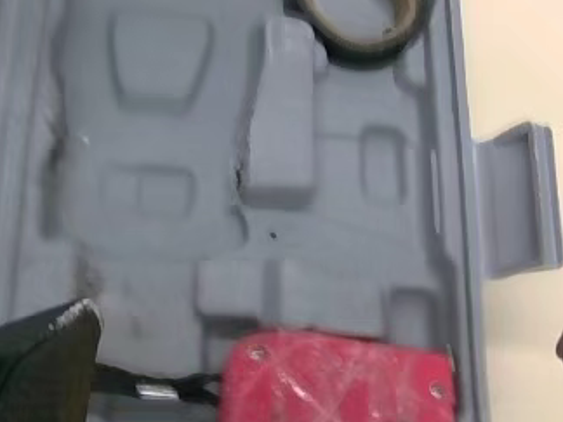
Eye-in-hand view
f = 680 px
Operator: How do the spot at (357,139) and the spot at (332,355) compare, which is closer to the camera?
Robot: spot at (332,355)
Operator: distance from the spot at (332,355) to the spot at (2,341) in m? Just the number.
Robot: 0.099
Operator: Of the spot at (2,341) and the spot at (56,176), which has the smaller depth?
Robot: spot at (2,341)
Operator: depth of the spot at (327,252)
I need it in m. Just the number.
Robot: 0.180
